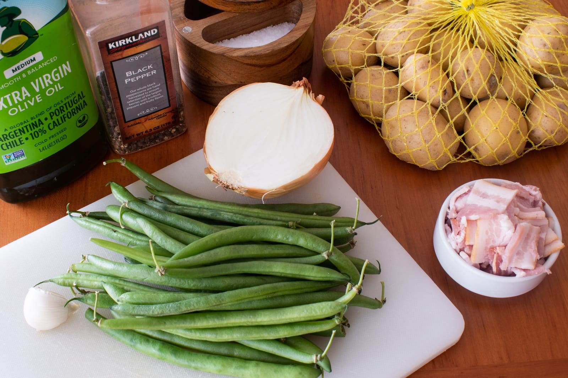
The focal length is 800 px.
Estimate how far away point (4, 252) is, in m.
0.544
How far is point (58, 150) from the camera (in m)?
0.559
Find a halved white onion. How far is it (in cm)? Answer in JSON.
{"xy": [268, 139], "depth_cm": 55.2}
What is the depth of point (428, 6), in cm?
59.6
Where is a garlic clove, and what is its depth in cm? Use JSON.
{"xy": [47, 309], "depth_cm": 50.5}
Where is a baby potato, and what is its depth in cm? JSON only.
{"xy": [419, 134], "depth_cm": 56.7}
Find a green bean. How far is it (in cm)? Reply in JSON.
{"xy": [229, 318], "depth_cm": 47.9}
